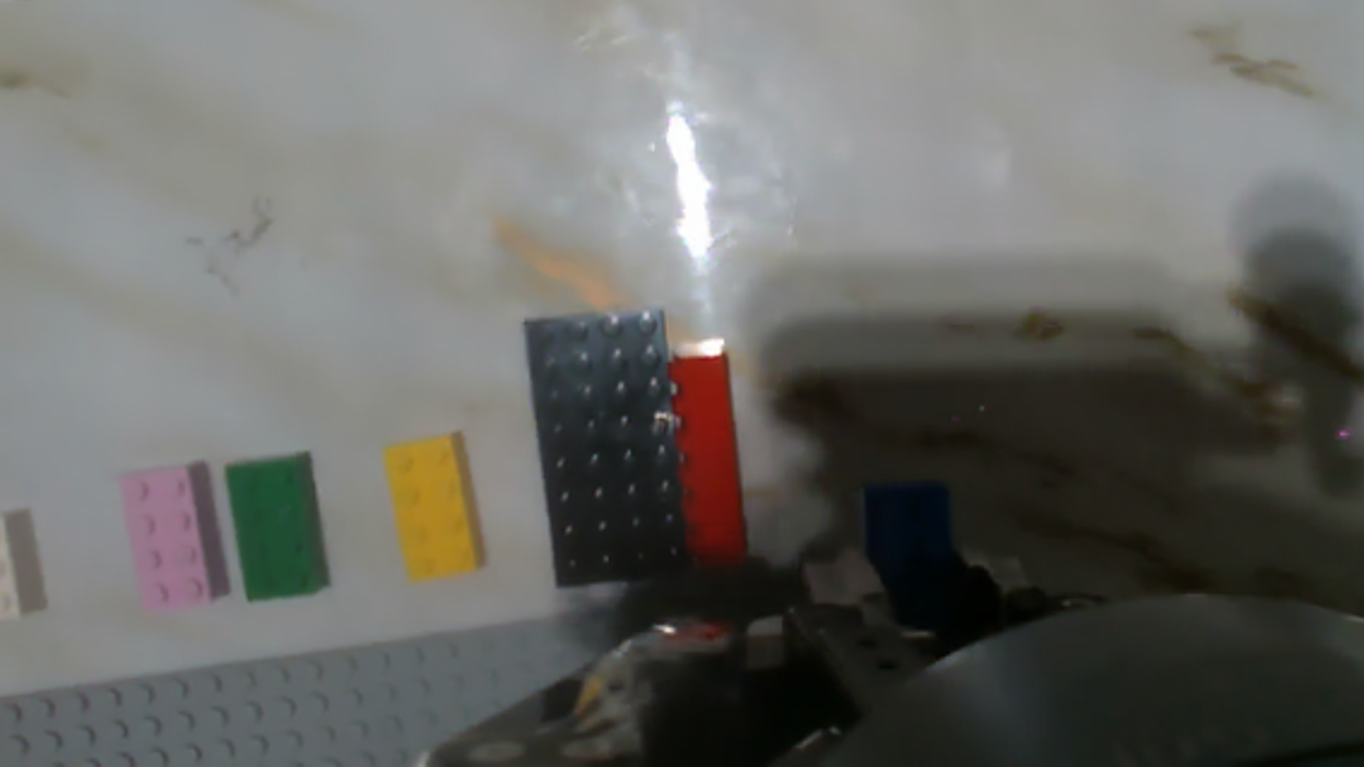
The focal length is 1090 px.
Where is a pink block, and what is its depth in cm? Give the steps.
Location: (167, 501)
Edges: (162, 470), (184, 606)
Size in the image = √((184 - 162)² + (606 - 470)²) = 138 px
Real size ≈ 3.1 cm
Depth = focal length × real size / size in the image = 1090 × 3.1 / 138 = 24.5 cm
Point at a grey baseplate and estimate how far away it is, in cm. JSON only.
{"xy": [350, 708], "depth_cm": 25.7}
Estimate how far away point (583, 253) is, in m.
0.251
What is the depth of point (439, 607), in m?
0.256
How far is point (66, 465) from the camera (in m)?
0.254
